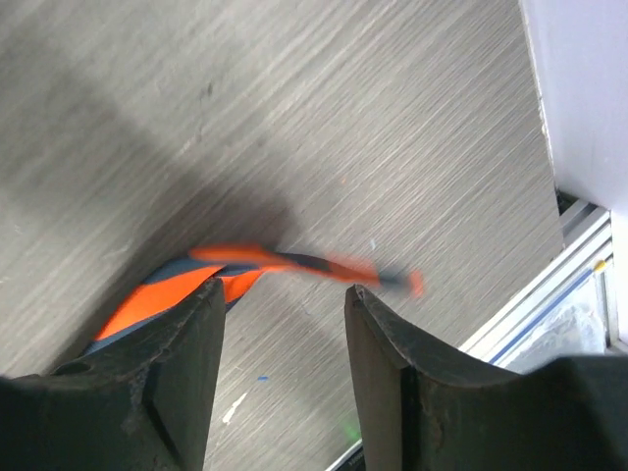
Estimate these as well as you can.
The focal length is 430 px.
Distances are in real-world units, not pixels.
line length the spot at (227,318) to the spot at (417,22):
0.19 metres
extra camera distance the spot at (606,263) compared to the spot at (505,255):
0.09 metres
deeper of the spot at (406,401) and the spot at (230,384):
the spot at (230,384)
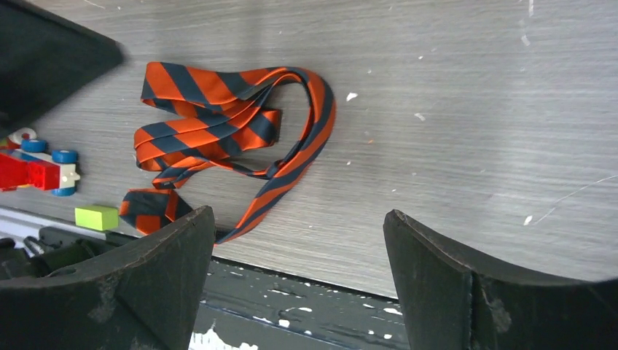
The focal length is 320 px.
line length the spot at (532,91) to the spot at (377,224):
0.17 metres
deeper of the spot at (151,56) and the spot at (587,55):
the spot at (151,56)
